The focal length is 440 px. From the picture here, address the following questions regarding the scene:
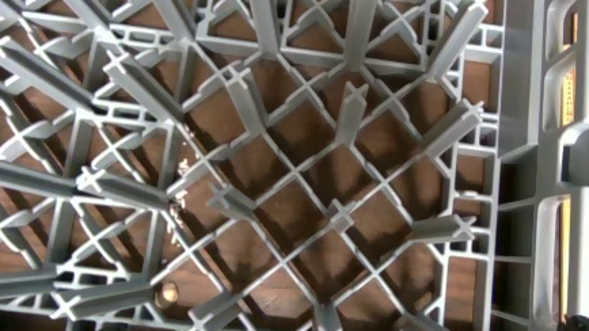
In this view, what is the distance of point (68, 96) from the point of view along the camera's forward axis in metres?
0.26

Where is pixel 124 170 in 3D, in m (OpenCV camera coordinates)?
(-0.102, 0.003, 0.278)

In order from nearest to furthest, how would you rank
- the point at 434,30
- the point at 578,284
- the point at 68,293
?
the point at 578,284 → the point at 68,293 → the point at 434,30

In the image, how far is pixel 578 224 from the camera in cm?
17.7

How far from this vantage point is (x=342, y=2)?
290 millimetres

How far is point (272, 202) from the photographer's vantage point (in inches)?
10.87

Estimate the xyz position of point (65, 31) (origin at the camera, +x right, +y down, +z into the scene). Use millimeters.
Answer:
(-142, -83, 296)

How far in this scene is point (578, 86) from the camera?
0.19m

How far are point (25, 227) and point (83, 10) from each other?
133mm

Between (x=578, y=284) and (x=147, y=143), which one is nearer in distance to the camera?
(x=578, y=284)

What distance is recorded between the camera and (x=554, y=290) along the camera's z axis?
0.20 metres

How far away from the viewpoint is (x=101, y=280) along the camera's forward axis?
266 mm

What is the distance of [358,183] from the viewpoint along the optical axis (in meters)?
0.28

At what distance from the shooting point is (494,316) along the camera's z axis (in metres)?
0.25

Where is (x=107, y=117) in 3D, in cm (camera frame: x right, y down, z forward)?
(-11.2, -2.9, 28.1)

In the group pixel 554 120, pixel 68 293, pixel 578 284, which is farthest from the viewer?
pixel 68 293

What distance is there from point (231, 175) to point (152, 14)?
0.12 meters

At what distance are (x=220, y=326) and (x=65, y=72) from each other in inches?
7.26

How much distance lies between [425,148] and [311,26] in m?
0.11

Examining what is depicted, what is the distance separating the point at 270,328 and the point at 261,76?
157mm

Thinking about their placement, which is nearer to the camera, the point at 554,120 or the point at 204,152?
the point at 554,120

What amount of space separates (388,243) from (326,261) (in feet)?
0.13
